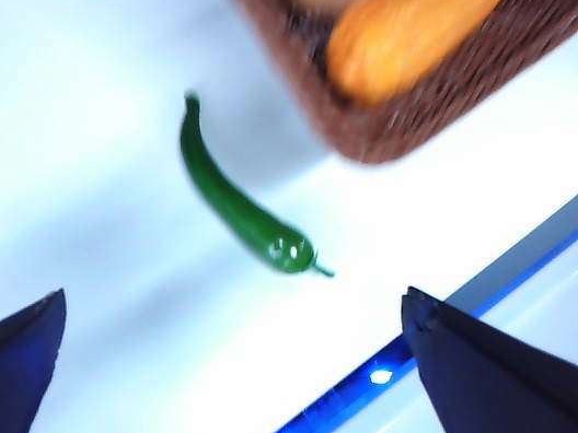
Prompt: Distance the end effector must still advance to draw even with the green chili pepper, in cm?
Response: 19.8 cm.

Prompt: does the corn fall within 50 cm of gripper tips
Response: Yes.

